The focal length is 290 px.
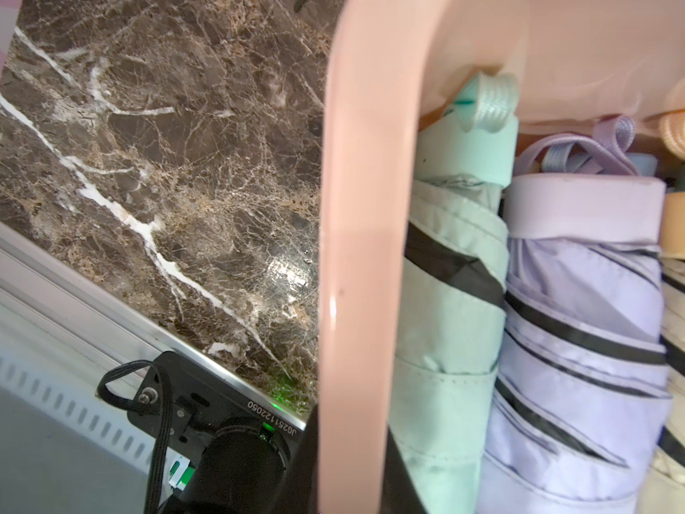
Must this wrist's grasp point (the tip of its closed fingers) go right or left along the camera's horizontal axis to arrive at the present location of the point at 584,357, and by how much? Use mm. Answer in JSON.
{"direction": "right", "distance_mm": 79}

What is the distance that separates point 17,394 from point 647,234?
1.416 feet

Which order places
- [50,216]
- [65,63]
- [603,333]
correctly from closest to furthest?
[603,333] < [65,63] < [50,216]

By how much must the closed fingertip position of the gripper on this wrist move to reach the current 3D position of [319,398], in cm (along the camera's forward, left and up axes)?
(-3.9, 0.6, 2.4)

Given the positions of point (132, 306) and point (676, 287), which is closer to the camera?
point (676, 287)

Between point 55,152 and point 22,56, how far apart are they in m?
0.056

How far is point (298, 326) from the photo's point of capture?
216 millimetres

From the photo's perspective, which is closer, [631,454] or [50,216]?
[631,454]

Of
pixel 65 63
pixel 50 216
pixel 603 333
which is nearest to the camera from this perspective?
pixel 603 333

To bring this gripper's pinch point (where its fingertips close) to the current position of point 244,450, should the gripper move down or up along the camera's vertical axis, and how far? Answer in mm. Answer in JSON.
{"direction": "down", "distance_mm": 85}

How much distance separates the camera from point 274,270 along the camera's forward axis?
20.8 cm

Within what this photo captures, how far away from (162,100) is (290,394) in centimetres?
21.6

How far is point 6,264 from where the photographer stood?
0.733 ft

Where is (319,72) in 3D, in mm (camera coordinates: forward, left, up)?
(176, 14, 106)

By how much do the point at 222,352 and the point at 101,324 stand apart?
0.098 m

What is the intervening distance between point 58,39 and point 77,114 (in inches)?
1.63

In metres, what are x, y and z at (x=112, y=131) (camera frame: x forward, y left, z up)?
(0.194, 0.153, 0.078)

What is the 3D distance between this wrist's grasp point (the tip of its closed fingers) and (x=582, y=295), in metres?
0.089

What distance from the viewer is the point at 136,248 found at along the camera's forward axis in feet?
0.696

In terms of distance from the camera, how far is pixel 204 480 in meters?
0.206

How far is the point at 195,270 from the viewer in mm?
213

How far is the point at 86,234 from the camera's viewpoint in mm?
213

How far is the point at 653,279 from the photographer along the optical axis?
0.096 metres

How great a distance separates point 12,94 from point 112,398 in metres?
0.204

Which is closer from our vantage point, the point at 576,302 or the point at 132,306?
the point at 576,302

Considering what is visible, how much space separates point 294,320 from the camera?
0.215 meters

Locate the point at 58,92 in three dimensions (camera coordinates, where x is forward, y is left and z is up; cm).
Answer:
(19.1, 18.6, 10.1)
